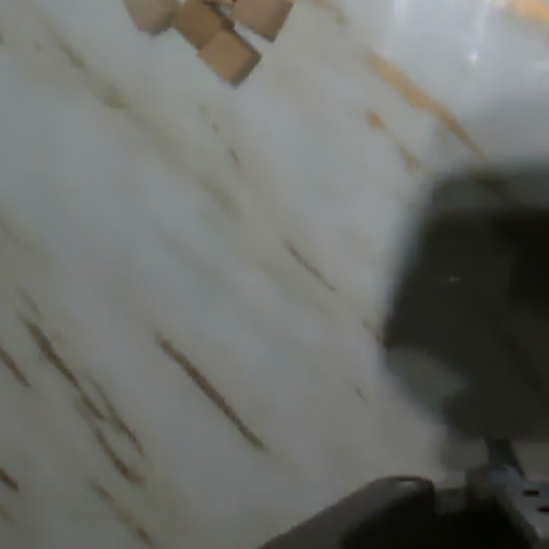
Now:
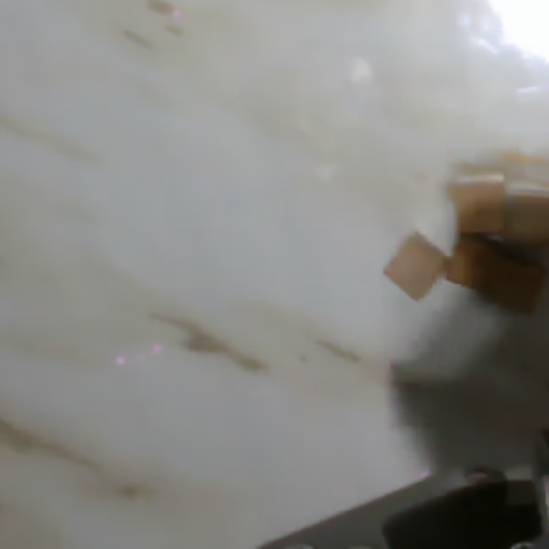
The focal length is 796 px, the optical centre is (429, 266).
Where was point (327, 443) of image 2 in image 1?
[34, 125]
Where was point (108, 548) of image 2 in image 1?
out of view
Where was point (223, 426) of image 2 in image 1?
out of view
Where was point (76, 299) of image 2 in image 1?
out of view
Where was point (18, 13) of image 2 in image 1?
out of view
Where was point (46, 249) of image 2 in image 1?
out of view
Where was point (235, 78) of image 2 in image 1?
out of view
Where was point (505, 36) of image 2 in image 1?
out of view
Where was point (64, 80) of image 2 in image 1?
out of view
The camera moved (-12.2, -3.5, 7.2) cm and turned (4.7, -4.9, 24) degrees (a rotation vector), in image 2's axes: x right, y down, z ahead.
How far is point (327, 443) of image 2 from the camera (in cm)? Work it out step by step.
Same point in image 1: (34, 125)
Lens distortion: small
With the camera's turn undone = (34, 125) rotated by (-4.7, 4.9, -24) degrees = (106, 345)
Shift in x = 106 − 327 = -221 px
Pixels from centre = 106 − 429 = -323 px
Depth = (focal length × move right − pixels from centre × move ahead) / shift = (796 × (-12.2) − (-323) × 7.2) / (-221) = (-9711.2 − (-2325.6)) / (-221) = -7385.6 / (-221) = 33.4 cm
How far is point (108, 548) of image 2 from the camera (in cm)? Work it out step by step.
Same point in image 1: out of view, so can't triangulate
Depth ≈ 35.4 cm
